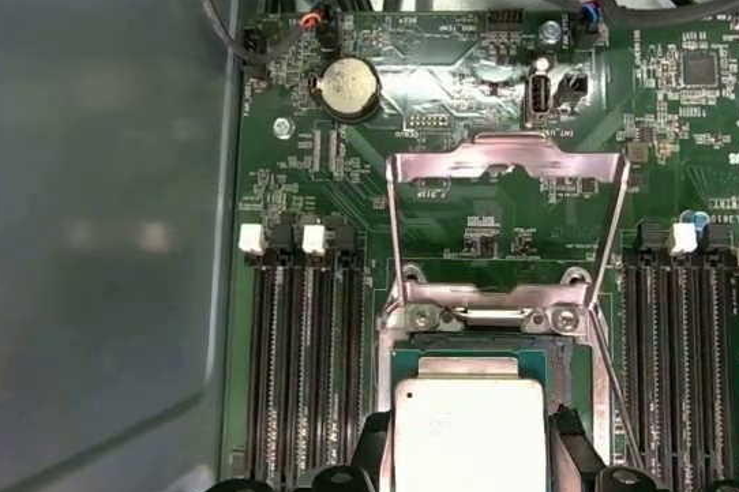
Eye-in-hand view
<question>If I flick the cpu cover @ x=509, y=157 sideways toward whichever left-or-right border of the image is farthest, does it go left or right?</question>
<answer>left</answer>
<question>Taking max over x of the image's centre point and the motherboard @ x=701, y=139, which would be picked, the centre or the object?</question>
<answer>the object</answer>
